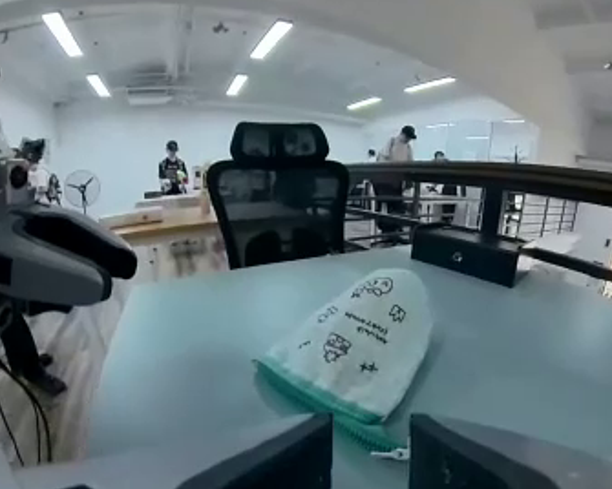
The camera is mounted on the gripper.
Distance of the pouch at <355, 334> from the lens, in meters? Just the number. 0.246
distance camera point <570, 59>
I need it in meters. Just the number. 2.934
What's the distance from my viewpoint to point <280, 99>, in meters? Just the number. 5.351
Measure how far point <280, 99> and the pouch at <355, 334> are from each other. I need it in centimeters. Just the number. 593.9
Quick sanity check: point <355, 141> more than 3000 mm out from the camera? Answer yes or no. Yes
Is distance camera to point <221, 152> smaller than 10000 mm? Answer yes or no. Yes
